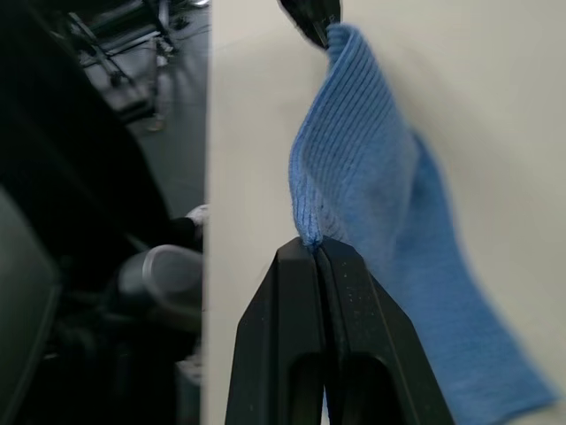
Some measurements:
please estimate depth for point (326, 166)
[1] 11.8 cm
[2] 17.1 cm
[1] 11.8 cm
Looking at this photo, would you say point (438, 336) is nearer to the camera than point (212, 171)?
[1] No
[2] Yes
[2] Yes
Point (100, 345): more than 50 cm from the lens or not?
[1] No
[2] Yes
[1] No
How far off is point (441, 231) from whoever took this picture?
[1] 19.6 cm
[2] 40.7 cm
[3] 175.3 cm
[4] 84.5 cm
[1] 19.6 cm
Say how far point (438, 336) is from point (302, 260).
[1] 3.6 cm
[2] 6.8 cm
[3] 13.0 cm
[3] 13.0 cm
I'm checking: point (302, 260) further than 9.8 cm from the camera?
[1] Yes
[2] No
[2] No
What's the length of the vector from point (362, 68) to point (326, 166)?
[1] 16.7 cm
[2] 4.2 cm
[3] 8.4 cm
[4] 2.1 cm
[2] 4.2 cm
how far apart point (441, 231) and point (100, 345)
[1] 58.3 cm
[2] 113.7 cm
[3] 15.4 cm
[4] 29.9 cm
[4] 29.9 cm
